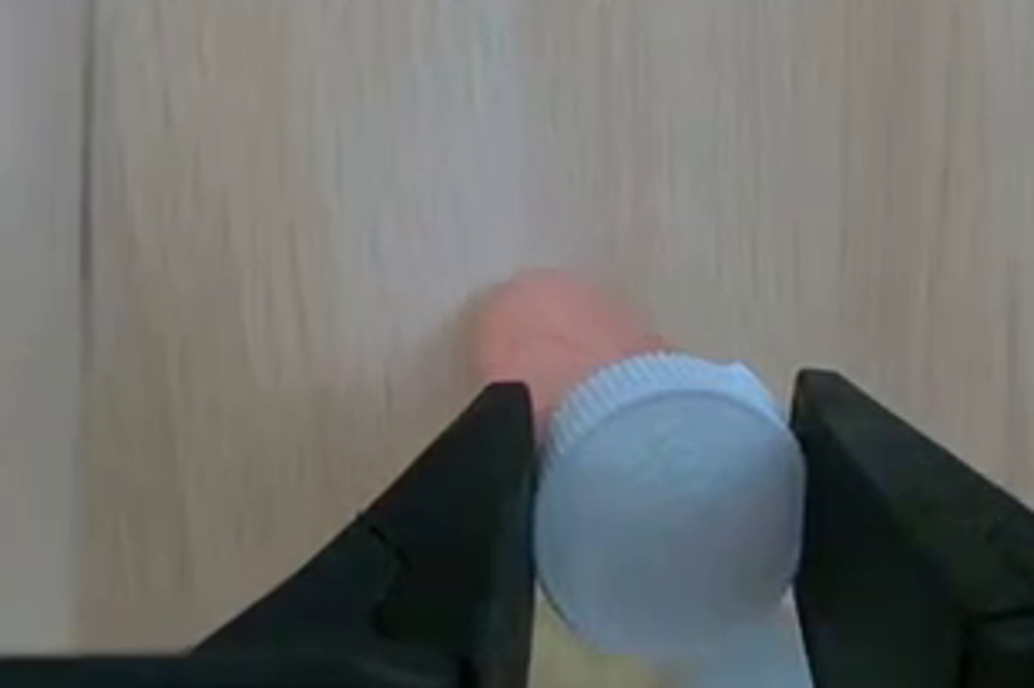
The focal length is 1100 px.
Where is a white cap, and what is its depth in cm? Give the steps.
Location: (673, 461)
Edge pixels: (654, 657), (684, 357)
Apparent span = sqrt((684 - 654)^2 + (657 - 357)^2) = 301 px
Actual span: about 2.7 cm
Distance = focal length * actual span / apparent span = 1100 * 2.7 / 301 = 9.9 cm
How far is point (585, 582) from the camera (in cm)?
9.6
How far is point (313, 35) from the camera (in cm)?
16.0
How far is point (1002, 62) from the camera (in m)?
0.193
